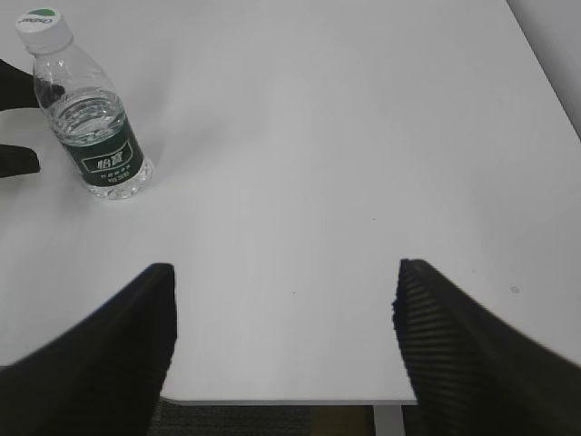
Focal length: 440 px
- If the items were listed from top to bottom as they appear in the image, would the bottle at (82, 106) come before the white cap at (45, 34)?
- no
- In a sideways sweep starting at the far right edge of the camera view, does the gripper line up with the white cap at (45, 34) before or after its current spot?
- after
